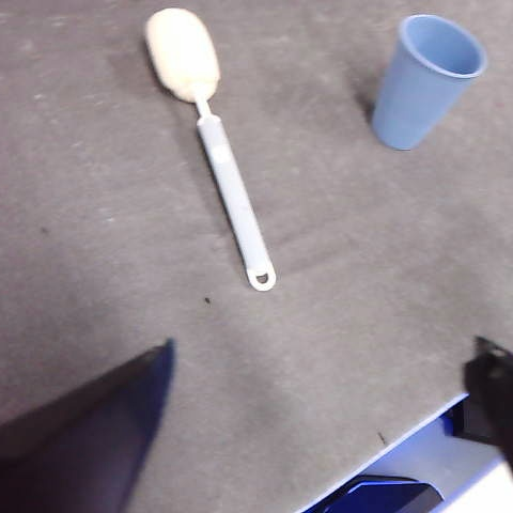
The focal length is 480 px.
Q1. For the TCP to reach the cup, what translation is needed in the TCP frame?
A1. right: 7.9 cm, up: 5.8 cm, forward: 35.9 cm

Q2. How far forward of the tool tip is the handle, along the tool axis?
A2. 28.2 cm

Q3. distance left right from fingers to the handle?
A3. left: 7.8 cm

